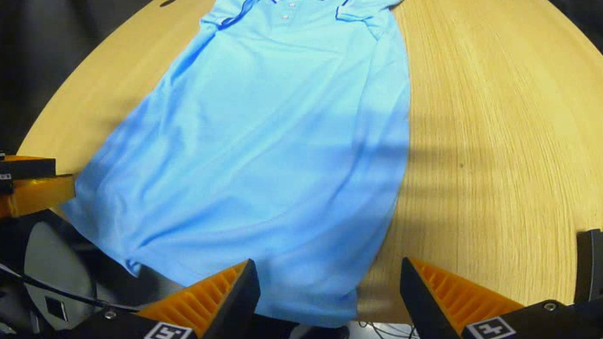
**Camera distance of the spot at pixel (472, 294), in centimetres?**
9.2 cm

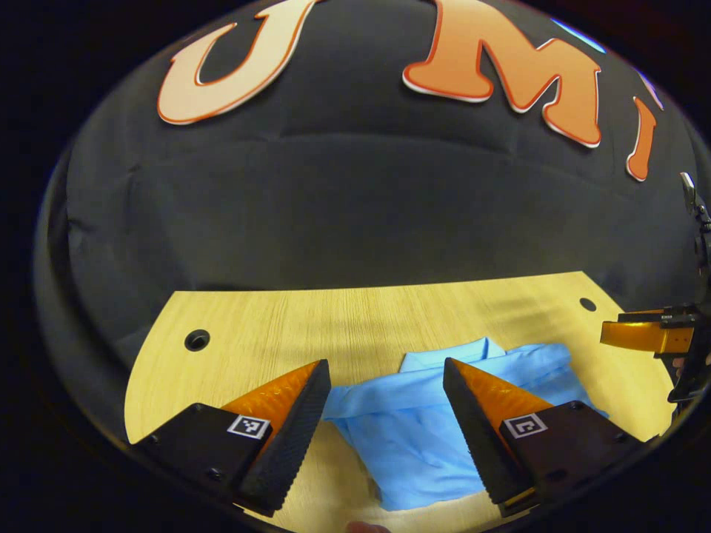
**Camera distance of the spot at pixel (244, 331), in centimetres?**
37.8 cm

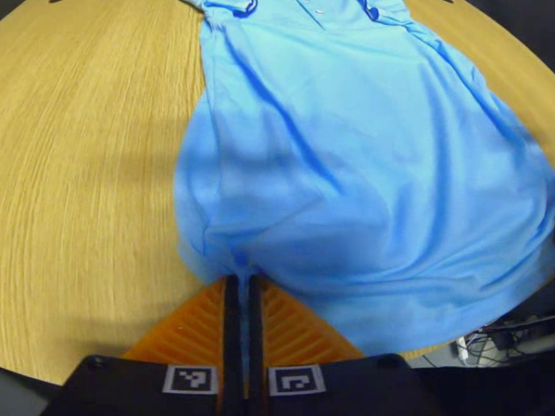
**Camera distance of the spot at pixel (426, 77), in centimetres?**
25.8 cm

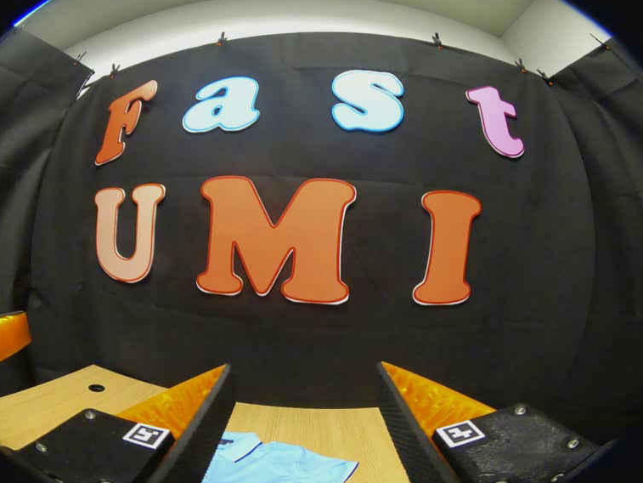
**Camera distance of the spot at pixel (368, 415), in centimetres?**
57.4 cm

